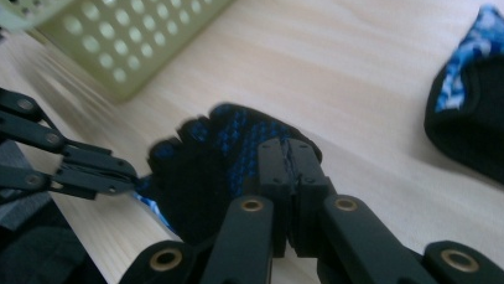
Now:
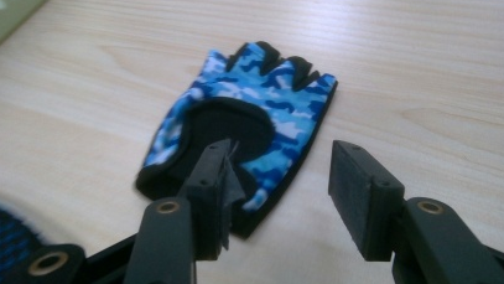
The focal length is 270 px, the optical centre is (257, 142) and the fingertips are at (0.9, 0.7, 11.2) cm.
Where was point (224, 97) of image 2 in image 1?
out of view
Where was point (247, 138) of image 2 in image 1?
out of view
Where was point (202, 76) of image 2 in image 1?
[477, 32]
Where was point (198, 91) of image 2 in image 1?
[485, 46]
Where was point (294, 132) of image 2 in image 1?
out of view
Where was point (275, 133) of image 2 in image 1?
out of view
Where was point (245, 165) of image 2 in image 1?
out of view
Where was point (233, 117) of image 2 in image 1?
out of view
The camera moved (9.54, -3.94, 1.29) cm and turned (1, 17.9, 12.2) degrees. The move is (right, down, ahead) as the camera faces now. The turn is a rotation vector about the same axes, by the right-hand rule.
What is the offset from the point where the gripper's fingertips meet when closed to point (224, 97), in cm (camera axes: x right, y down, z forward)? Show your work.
Same point in image 1: out of view, so can't triangulate
Estimated depth: about 16.1 cm
Right of the camera = (x - centre x) * depth / focal length = (224 - 257) * 16.1 / 270 = -2.0 cm
Down from the camera = (y - centre y) * depth / focal length = (97 - 142) * 16.1 / 270 = -2.7 cm
Offset = (right, down, depth) - fingertips = (-2.0, -2.7, 16.1) - (0.9, 0.7, 11.2) = (-2.9, -3.4, 4.9) cm
Would closing now pinch that exact spot? no
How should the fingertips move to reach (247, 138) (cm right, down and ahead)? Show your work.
Same point in image 1: out of view, so can't triangulate
Estimated depth: about 15.0 cm
Right of the camera = (x - centre x) * depth / focal length = (247 - 257) * 15.0 / 270 = -0.6 cm
Down from the camera = (y - centre y) * depth / focal length = (138 - 142) * 15.0 / 270 = -0.2 cm
Offset = (right, down, depth) - fingertips = (-0.6, -0.2, 15.0) - (0.9, 0.7, 11.2) = (-1.5, -0.9, 3.8) cm
Would closing now pinch that exact spot? no
